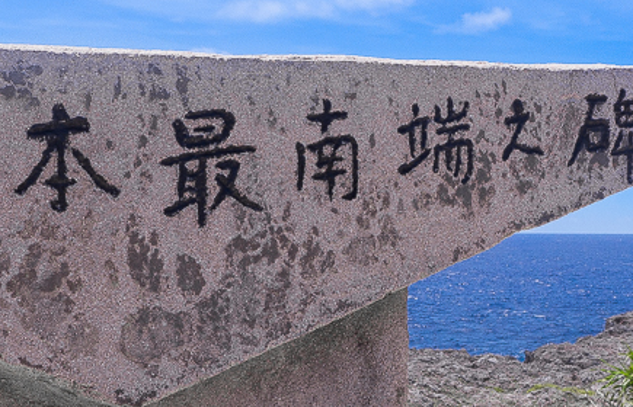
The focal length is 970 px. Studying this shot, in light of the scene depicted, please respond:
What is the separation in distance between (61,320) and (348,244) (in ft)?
2.07

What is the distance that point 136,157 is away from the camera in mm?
2066

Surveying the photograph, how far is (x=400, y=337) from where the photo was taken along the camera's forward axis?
2.51 m

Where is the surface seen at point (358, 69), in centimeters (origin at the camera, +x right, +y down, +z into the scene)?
(10, -31, 227)

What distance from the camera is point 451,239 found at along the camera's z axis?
236 cm

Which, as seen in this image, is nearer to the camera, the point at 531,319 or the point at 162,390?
the point at 162,390

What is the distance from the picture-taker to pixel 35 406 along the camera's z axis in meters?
2.15

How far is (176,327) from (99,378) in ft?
0.58

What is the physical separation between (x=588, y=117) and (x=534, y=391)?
10.6 m

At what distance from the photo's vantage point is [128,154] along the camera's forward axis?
2.06 m

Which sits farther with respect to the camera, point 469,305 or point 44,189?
point 469,305

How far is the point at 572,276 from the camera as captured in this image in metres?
65.6

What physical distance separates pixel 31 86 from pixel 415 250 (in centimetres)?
91

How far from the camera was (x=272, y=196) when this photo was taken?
217cm

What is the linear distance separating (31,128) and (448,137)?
94 cm

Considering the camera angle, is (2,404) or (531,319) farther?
(531,319)

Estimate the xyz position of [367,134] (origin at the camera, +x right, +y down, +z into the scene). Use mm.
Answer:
(121, -161, 2270)

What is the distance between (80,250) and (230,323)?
341 millimetres

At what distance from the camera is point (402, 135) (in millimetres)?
2313

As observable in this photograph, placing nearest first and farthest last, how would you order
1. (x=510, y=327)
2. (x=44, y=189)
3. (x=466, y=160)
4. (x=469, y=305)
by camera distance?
(x=44, y=189), (x=466, y=160), (x=510, y=327), (x=469, y=305)

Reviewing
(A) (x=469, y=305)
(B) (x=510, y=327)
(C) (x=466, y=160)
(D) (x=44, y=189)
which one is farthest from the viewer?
(A) (x=469, y=305)

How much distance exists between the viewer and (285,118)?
7.17 ft

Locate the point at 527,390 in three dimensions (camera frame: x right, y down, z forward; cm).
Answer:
(280, 250, 1264)
